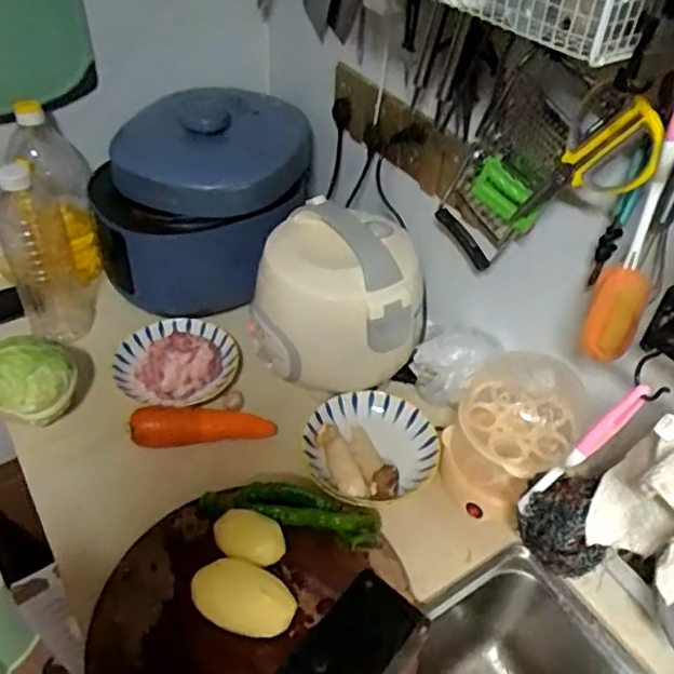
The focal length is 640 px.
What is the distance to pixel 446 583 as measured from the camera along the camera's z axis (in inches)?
29.08

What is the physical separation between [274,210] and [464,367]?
0.351 meters

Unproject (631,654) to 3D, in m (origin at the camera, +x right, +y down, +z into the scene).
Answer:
(0.317, 0.342, 0.692)

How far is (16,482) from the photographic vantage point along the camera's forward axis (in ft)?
4.131

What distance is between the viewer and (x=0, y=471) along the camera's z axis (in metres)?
1.247

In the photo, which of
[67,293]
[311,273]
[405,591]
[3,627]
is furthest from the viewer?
[3,627]

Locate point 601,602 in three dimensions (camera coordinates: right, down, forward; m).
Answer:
(0.290, 0.291, 0.705)

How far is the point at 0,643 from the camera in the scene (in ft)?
4.405

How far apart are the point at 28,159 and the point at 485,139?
647 millimetres

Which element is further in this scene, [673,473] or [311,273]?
[311,273]

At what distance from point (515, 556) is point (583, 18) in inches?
23.21

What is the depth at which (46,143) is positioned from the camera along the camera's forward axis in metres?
0.991

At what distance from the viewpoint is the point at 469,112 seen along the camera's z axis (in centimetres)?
75.6

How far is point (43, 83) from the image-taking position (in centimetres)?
109.0

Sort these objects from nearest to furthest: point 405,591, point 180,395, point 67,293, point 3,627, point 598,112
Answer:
1. point 598,112
2. point 405,591
3. point 180,395
4. point 67,293
5. point 3,627

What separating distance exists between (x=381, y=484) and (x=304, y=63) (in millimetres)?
690

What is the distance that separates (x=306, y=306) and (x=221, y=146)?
0.306m

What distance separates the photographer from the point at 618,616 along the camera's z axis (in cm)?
69.9

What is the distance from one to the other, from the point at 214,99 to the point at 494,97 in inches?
17.32

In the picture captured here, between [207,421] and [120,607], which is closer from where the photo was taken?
[120,607]

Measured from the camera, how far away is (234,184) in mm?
903

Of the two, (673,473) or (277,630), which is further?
(277,630)

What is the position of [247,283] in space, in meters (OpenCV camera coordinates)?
(-0.135, -0.081, 0.972)
